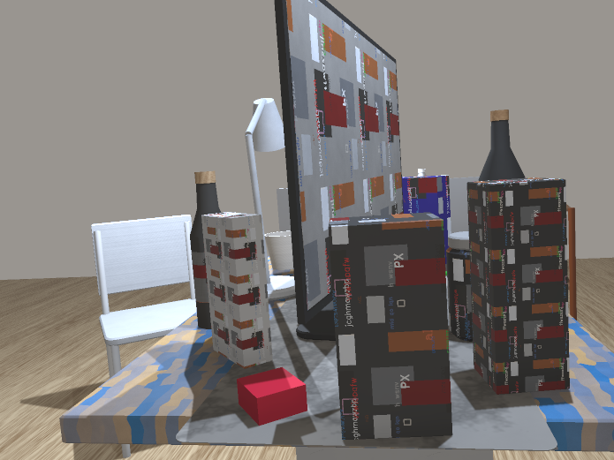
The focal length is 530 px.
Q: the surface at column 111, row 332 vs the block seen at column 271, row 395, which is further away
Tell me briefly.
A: My answer is the surface at column 111, row 332.
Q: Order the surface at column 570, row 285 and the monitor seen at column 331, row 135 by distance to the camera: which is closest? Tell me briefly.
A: That would be the monitor seen at column 331, row 135.
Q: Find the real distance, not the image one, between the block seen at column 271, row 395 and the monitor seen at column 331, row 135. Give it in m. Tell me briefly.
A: Straight line: 0.293 m.
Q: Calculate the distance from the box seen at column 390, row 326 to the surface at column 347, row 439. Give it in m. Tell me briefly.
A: Roughly 0.103 m in a straight line.
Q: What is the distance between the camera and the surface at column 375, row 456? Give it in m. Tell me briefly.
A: Roughly 1.620 m.
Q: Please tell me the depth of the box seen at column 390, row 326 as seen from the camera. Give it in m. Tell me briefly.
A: That's 0.428 m.
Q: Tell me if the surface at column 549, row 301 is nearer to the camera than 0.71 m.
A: yep
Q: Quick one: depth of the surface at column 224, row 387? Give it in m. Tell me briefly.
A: It's about 0.569 m away.
